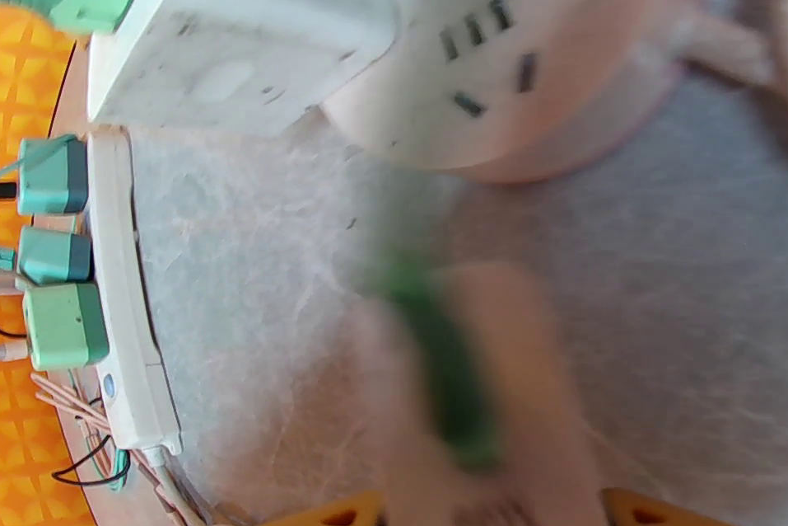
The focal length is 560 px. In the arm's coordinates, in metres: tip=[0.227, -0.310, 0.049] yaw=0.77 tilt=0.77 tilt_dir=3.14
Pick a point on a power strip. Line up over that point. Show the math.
Power strip: at (137, 396)
Going straight down, the gripper lands at: (548, 422)
Error right in the picture ≈ -0.217 m
Error up in the picture ≈ -0.034 m (as if seen from straight overhead; perspective puts the point's pixel above the landing spot)
Picture right, in the arm's axes = (cos(yaw), sin(yaw)) = (cos(0.77), sin(0.77)) = (0.718, 0.696)
Picture up, in the arm's axes = (-sin(yaw), cos(yaw)) = (-0.696, 0.718)
Move = error right × picture right + error up × picture up = -0.217 × (0.718, 0.696) + (-0.034) × (-0.696, 0.718) = (-0.132, -0.175) m
Target = tip + move = (0.227, -0.310) + (-0.132, -0.175) = (0.095, -0.485) m
Length of the move = √((-0.132)² + (-0.175)²) = 0.219 m
Lined up already (within 0.02 m)? 0.219 ≥ 0.02, so no
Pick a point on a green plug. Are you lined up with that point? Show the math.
Green plug: at (74, 0)
Going straight down, the gripper lands at: (548, 422)
Error right in the picture ≈ -0.049 m
Error up in the picture ≈ 0.088 m
Picture right, in the arm's axes = (cos(yaw), sin(yaw)) = (cos(0.77), sin(0.77)) = (0.718, 0.696)
Picture up, in the arm's axes = (-sin(yaw), cos(yaw)) = (-0.696, 0.718)
Move = error right × picture right + error up × picture up = -0.049 × (0.718, 0.696) + 0.088 × (-0.696, 0.718) = (-0.096, 0.029) m
Target = tip + move = (0.227, -0.310) + (-0.096, 0.029) = (0.131, -0.281) m
Length of the move = √((-0.096)² + 0.029²) = 0.100 m
Lined up (within 0.02 m)? 0.100 ≥ 0.02, so no
